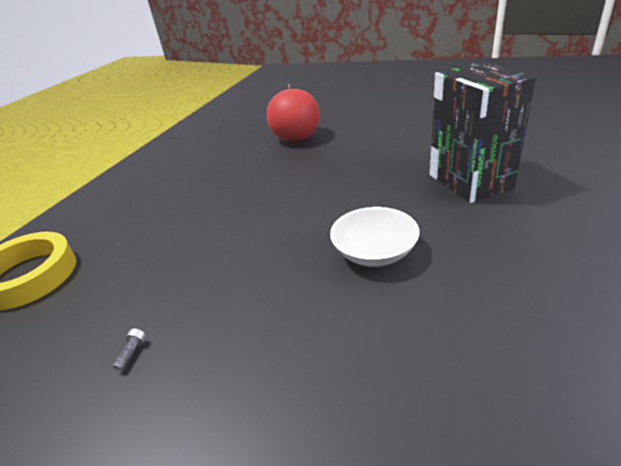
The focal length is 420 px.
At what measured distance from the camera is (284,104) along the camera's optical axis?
2.054 feet

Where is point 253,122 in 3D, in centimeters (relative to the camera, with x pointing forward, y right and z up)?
(77.0, -10.4, 20.3)

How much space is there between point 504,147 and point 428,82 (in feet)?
1.46

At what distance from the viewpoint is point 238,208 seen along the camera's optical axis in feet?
1.74

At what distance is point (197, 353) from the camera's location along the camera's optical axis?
0.35 meters

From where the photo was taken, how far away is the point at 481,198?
480 millimetres

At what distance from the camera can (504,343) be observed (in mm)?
321

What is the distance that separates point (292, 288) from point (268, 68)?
0.84 meters

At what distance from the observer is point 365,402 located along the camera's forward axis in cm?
29.4

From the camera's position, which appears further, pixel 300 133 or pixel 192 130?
pixel 192 130

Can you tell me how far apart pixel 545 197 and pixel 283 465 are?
0.40 meters

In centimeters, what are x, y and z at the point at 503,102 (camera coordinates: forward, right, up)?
(41.9, 19.3, 13.0)

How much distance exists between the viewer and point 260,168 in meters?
0.61

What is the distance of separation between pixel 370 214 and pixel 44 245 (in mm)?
375

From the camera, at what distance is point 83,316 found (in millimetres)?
400

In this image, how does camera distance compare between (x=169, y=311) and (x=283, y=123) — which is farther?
(x=283, y=123)

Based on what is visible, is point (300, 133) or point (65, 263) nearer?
point (65, 263)
